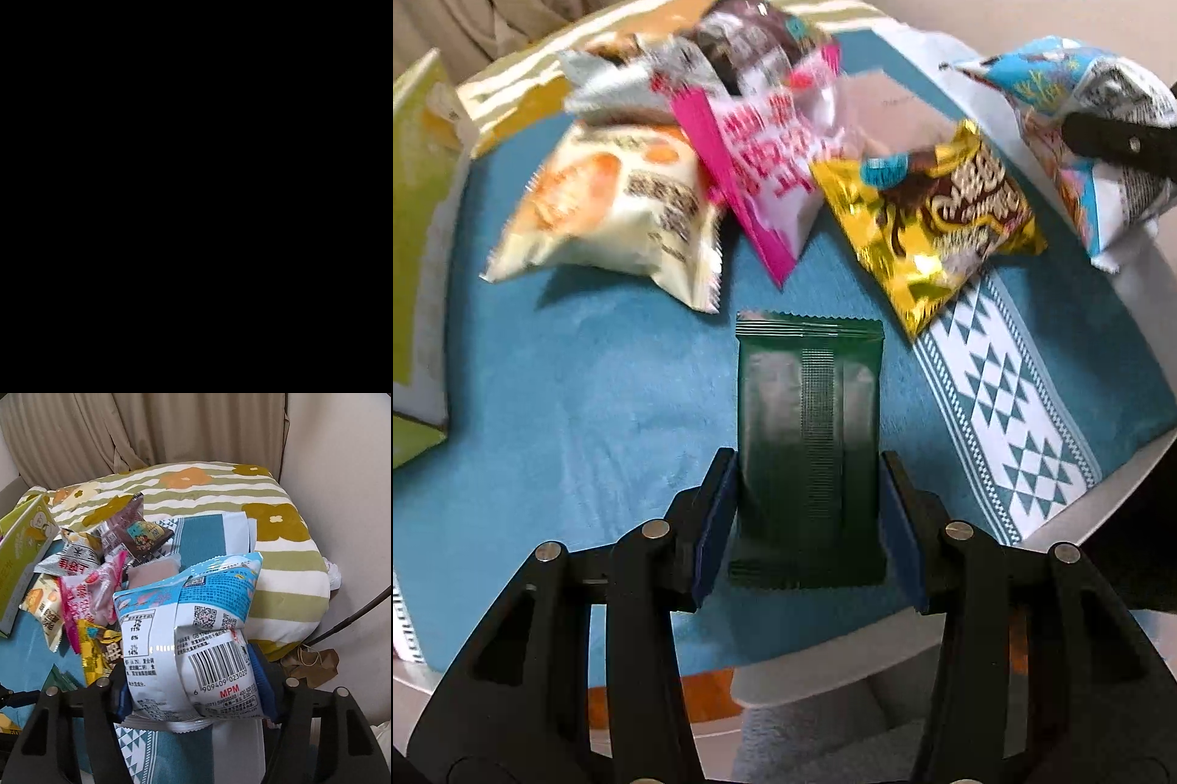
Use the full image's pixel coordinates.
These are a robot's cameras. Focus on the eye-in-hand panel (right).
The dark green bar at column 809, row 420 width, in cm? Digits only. 4.2
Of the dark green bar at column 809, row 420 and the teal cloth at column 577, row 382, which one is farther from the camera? teal cloth
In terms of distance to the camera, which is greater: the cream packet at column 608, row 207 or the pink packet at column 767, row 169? pink packet
